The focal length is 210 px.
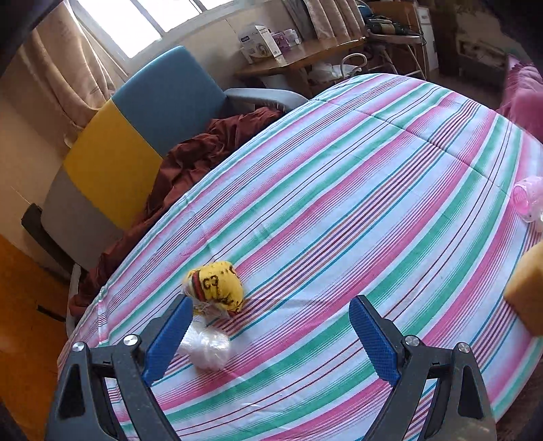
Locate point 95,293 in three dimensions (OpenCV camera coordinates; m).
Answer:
(-0.502, 0.162, 0.427)

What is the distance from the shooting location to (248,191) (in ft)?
0.972

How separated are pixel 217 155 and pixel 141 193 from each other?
1.601 ft

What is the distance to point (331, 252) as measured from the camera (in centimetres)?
19.6

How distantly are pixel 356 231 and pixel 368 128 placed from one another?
18.4cm

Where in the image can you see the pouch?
(216, 287)

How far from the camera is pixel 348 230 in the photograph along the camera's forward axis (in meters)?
0.200

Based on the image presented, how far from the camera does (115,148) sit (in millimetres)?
622

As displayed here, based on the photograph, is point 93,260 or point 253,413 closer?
point 253,413

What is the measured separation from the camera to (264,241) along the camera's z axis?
23.9 cm

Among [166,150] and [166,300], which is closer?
[166,300]

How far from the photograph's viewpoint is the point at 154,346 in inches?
2.62

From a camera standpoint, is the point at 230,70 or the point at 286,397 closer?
the point at 286,397

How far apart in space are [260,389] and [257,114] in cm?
56.5

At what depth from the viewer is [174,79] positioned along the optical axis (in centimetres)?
59.1

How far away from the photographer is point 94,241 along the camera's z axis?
74.7 centimetres

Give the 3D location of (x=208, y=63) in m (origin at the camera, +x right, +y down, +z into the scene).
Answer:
(-0.335, -0.944, 0.806)

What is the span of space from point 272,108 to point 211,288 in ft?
1.637
